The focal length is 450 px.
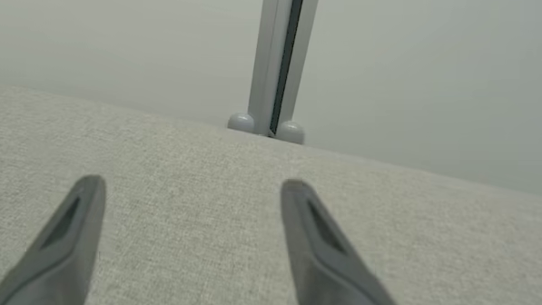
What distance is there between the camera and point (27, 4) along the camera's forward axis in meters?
0.618

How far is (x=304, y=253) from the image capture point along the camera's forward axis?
3.48 inches

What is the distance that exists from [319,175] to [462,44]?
0.342 m

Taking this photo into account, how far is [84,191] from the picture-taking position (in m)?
0.093

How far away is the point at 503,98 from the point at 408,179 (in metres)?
0.316

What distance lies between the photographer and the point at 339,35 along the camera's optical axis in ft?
1.903

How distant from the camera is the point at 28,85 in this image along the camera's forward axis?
68.5cm

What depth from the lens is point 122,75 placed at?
2.116 feet

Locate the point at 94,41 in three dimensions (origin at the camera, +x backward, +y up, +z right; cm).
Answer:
(-62.7, 16.5, -25.9)

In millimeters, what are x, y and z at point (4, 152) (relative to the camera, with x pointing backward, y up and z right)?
(-257, 1, -167)

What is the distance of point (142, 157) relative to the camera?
28.2 cm

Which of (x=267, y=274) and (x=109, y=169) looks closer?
(x=267, y=274)

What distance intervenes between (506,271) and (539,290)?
1.6 centimetres

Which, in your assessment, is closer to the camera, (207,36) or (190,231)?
(190,231)

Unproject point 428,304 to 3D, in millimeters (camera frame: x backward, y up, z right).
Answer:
(-212, -69, 71)

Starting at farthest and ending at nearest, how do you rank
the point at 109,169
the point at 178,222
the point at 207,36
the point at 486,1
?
the point at 207,36
the point at 486,1
the point at 109,169
the point at 178,222

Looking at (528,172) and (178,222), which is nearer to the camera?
(178,222)

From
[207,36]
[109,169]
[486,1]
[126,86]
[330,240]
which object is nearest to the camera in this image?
[330,240]

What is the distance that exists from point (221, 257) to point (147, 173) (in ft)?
0.278

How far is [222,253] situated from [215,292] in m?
0.025

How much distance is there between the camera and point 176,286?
0.620 ft

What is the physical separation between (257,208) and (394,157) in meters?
0.427

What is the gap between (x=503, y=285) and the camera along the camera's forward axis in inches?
9.21
